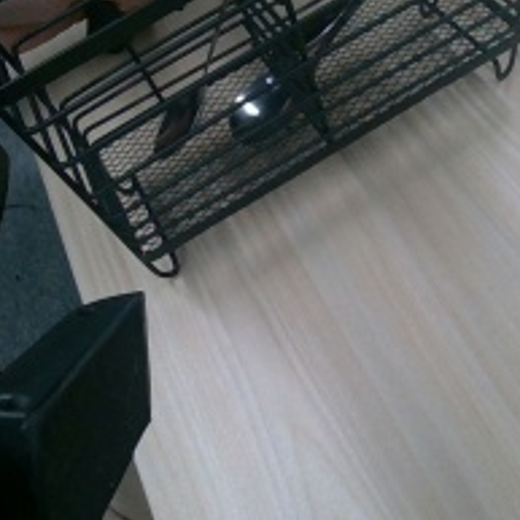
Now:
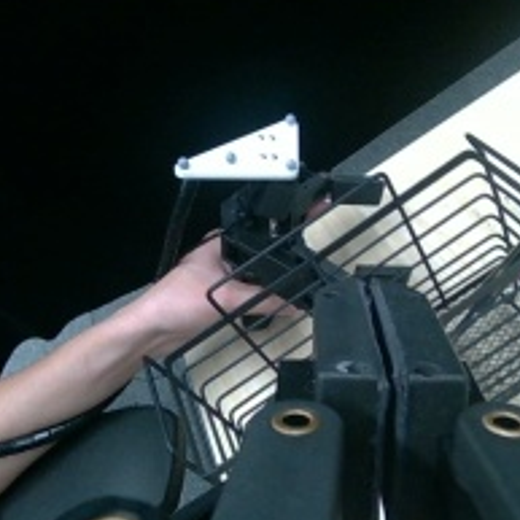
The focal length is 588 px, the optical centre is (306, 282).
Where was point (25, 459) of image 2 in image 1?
out of view
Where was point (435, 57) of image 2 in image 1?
out of view
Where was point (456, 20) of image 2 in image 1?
out of view
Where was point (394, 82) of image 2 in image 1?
out of view
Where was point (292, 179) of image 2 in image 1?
out of view
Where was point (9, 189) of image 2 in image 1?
out of view
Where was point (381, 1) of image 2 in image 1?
out of view
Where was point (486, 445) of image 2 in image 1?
on the gripper
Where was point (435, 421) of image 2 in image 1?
on the gripper
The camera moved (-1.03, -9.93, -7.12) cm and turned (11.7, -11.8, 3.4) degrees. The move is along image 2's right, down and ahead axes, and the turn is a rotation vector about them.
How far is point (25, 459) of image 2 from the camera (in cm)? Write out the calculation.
Same point in image 1: out of view, so can't triangulate
Estimated depth ≈ 42.5 cm
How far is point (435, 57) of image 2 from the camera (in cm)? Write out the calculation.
Same point in image 1: out of view, so can't triangulate
Estimated depth ≈ 130.7 cm
